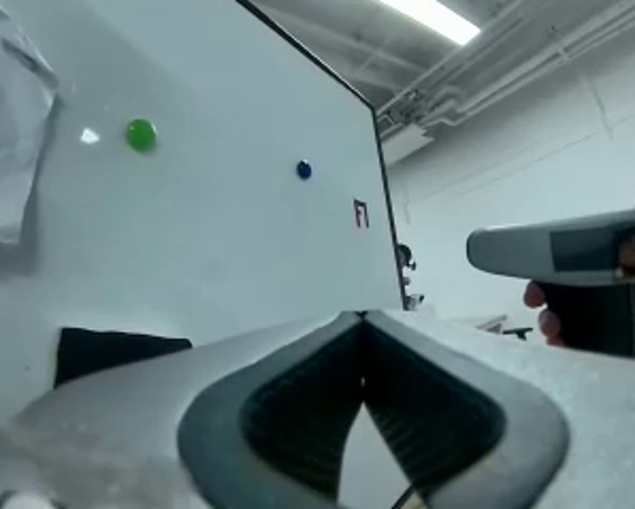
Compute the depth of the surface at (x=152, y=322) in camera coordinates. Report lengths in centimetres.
29.4 cm

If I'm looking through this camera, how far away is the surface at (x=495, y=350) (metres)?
0.082 m

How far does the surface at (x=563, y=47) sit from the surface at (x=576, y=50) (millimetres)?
136 mm

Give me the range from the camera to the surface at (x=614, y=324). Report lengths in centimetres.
14.1 cm

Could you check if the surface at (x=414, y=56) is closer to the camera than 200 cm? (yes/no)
no

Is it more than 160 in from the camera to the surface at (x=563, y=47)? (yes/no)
no

